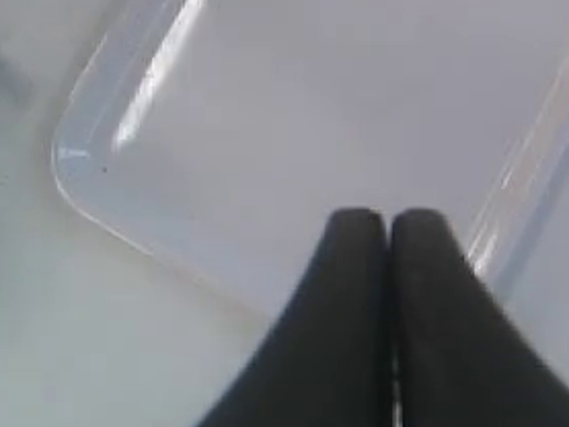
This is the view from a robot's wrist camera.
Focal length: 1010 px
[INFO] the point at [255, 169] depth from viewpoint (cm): 45.1
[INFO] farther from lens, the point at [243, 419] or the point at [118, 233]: point at [118, 233]
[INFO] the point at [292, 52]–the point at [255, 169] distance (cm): 5.7
